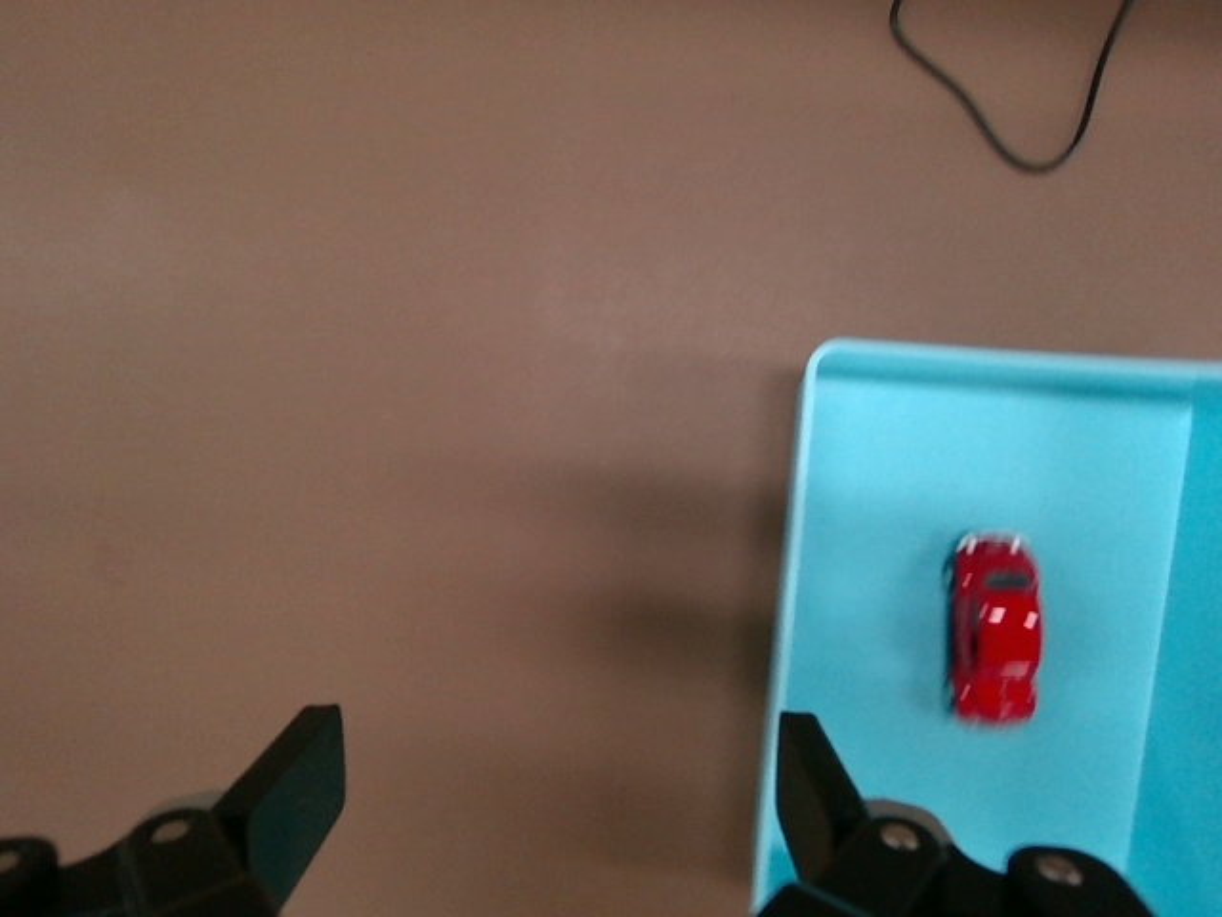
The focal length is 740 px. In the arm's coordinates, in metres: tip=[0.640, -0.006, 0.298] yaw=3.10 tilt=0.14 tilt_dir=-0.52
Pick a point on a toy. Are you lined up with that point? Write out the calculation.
Toy: at (990, 572)
Spot straight below the gripper: (654, 533)
Gap right in the picture ≈ 0.188 m
Gap up in the picture ≈ -0.017 m
Picture right, in the arm's axes = (cos(yaw), sin(yaw)) = (cos(3.10), sin(3.10)) = (-0.999, 0.042)
Picture up, in the arm's axes = (-sin(yaw), cos(yaw)) = (-0.042, -0.999)
Move = gap right × picture right + gap up × picture up = 0.188 × (-0.999, 0.042) + (-0.017) × (-0.042, -0.999) = (-0.187, 0.025) m
Target = tip + move = (0.640, -0.006) + (-0.187, 0.025) = (0.453, 0.019) m
Length of the move = √((-0.187)² + 0.025²) = 0.189 m
Lined up (within 0.02 m)? 0.189 ≥ 0.02, so no
